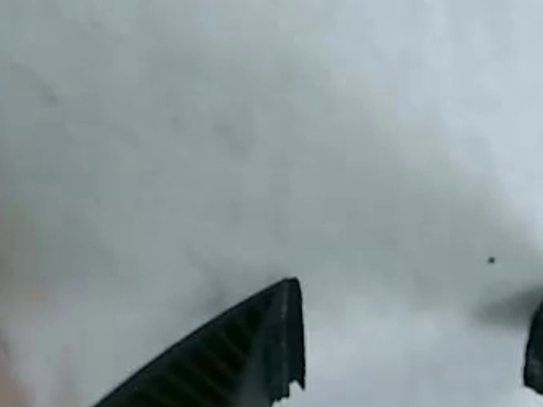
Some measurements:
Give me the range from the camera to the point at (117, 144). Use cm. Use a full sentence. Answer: The camera is separated from the point at (117, 144) by 12.6cm.
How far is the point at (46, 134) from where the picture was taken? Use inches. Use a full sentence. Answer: Seen from the camera, the point at (46, 134) lies at a depth of 5.0in.
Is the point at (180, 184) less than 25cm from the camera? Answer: Yes
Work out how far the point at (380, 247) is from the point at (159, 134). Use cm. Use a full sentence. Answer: As the crow flies, the point at (380, 247) to the point at (159, 134) is 4.3cm.
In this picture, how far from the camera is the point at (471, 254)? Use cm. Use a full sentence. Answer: From the viewpoint of this photo, the point at (471, 254) is 12.8cm away.
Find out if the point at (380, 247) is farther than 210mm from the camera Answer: No
